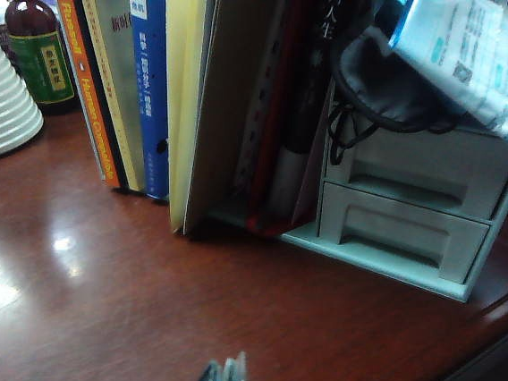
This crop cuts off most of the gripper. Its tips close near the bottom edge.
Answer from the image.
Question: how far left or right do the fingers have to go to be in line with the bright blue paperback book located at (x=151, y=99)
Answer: 0.081 m left

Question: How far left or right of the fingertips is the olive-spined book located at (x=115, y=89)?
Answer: 0.116 m left

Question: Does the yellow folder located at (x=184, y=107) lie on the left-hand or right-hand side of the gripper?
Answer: Left

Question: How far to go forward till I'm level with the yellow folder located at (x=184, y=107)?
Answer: About 0.211 m

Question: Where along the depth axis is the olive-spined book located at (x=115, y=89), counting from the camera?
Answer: About 0.345 m

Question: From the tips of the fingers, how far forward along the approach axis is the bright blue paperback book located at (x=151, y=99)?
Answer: About 0.265 m

